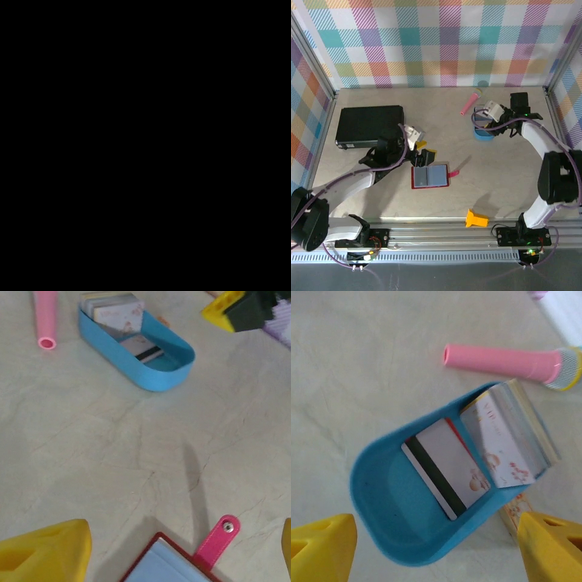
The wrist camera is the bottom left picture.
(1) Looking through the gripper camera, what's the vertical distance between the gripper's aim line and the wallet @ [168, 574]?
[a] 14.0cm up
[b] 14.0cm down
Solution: [b] 14.0cm down
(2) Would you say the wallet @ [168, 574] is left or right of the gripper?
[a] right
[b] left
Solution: [b] left
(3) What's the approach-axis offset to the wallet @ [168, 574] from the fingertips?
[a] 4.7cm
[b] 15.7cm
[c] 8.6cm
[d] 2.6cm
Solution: [c] 8.6cm
